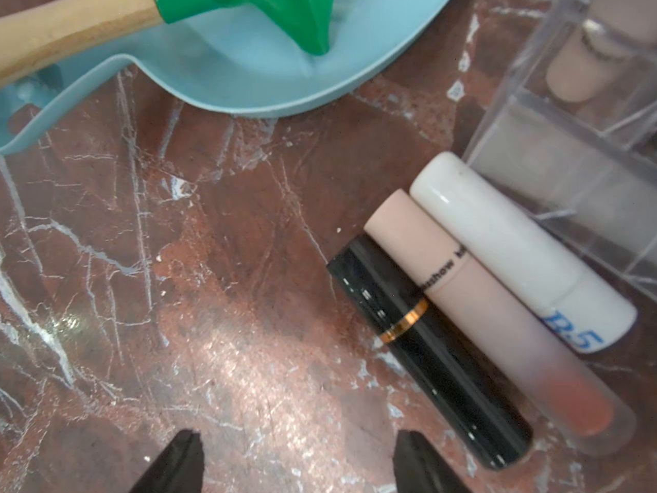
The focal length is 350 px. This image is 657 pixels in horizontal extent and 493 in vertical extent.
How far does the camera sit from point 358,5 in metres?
0.133

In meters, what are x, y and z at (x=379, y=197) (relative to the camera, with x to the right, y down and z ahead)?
(0.019, -0.018, 0.135)

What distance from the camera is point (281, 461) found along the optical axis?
14.6cm

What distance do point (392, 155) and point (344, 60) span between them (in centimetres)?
3.8

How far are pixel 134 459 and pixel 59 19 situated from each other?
0.182 metres

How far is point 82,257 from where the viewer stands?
0.171 m

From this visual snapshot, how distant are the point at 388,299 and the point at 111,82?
165 millimetres

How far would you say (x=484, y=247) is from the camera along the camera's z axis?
11.3 cm

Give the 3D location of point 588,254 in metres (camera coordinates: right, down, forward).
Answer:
(0.082, 0.002, 0.120)

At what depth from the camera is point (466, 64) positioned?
0.127 metres

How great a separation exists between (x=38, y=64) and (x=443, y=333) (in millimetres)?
174

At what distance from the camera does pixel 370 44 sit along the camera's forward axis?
0.425ft

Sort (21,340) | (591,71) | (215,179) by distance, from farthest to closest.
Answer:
1. (21,340)
2. (215,179)
3. (591,71)

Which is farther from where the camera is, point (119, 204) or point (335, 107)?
point (119, 204)

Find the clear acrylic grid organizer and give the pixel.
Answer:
(605, 203)

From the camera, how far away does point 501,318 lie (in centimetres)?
11.1

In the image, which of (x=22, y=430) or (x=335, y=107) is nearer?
(x=335, y=107)

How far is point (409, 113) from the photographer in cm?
13.2
